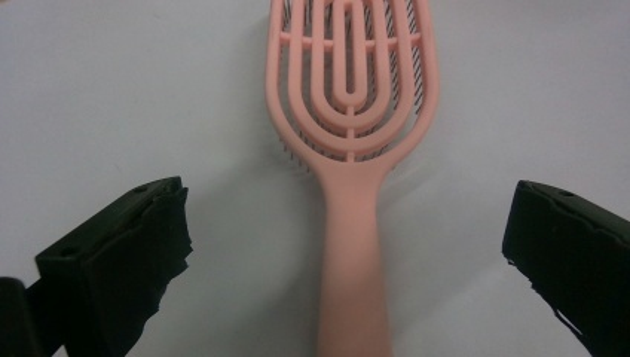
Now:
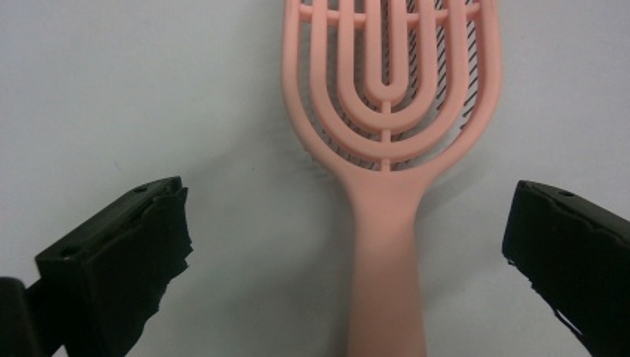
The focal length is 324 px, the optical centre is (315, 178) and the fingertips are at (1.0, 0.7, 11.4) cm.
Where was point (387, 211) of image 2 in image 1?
[352, 196]
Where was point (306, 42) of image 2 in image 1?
[285, 62]
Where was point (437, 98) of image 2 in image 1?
[391, 103]
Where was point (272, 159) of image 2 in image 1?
[257, 162]
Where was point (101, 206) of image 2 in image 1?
[102, 206]
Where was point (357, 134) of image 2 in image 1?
[327, 132]
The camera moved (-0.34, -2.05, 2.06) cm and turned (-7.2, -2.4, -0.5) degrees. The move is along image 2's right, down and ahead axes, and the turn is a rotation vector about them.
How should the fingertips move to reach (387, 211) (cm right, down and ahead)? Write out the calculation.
In image 1: (352, 196)
Lens distortion: small
With the camera's turn undone = (352, 196) rotated by (7.2, 2.4, 0.5) degrees = (366, 156)
Disparity in y = 156 - 211 = -55 px
Pixels from centre = 156 - 178 = -22 px
Depth = (focal length * move down - pixels from centre * move ahead) / disparity = (324 * (-2.05) - (-22) * 2.06) / (-55) = (-664.2 - (-45.32)) / (-55) = -618.88 / (-55) = 11.3 cm
Right of the camera = (x - centre x) * depth / focal length = (387 - 315) * 11.3 / 324 = 2.5 cm
Down from the camera = (y - centre y) * depth / focal length = (211 - 178) * 11.3 / 324 = 1.2 cm
From the fingertips = (right, down, depth) - fingertips = (2.5, 1.2, 11.3) - (1.0, 0.7, 11.4) = (1.5, 0.5, -0.1) cm
Between the fingers? yes
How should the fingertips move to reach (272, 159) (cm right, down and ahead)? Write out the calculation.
In image 1: (257, 162)
Lens distortion: small
With the camera's turn undone = (257, 162) rotated by (7.2, 2.4, 0.5) degrees = (271, 120)
Disparity in y = 120 - 159 = -39 px
Pixels from centre = 120 - 178 = -58 px
Depth = (focal length * move down - pixels from centre * move ahead) / disparity = (324 * (-2.05) - (-58) * 2.06) / (-39) = (-664.2 - (-119.48)) / (-39) = -544.72 / (-39) = 14.0 cm
Right of the camera = (x - centre x) * depth / focal length = (272 - 315) * 14.0 / 324 = -1.9 cm
Down from the camera = (y - centre y) * depth / focal length = (159 - 178) * 14.0 / 324 = -0.8 cm
From the fingertips = (right, down, depth) - fingertips = (-1.9, -0.8, 14.0) - (1.0, 0.7, 11.4) = (-2.9, -1.5, 2.6) cm
Between the fingers? no
